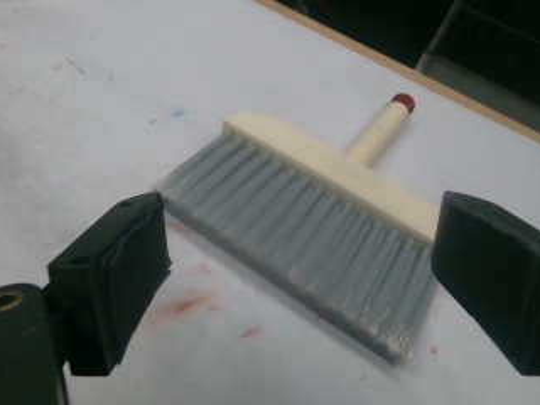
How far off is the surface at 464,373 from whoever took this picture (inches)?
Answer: 6.9
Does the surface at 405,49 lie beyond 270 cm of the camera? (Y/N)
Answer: N
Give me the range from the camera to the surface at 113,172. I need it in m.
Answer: 0.205
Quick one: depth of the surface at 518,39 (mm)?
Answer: 1353
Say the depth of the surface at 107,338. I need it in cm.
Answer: 6.9
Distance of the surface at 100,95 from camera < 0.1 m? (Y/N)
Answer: N
